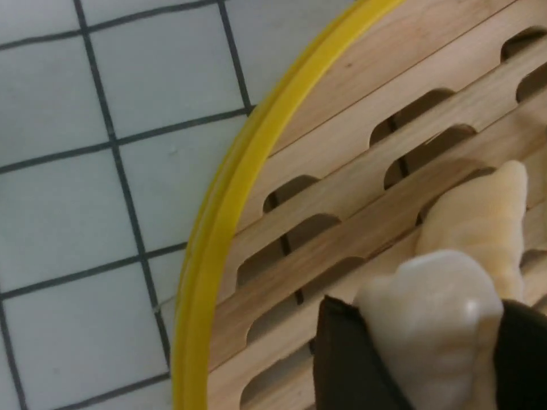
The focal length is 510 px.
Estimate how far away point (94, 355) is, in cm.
17.0
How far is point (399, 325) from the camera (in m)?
0.105
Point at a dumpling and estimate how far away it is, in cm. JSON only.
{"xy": [473, 222], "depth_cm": 13.8}
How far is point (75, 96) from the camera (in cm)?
17.6
